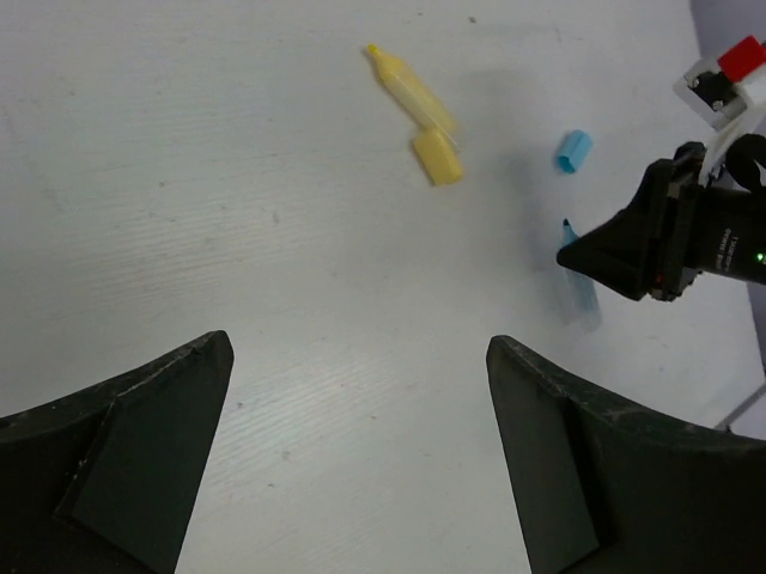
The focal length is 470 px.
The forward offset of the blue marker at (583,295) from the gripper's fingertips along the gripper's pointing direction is 7.8 inches.
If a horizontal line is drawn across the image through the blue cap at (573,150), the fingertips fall below it.
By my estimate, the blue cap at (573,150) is 17.0 inches from the camera.
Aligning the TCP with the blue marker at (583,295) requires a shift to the right.
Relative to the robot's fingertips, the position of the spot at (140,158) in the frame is higher.
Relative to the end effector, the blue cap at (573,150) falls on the right.
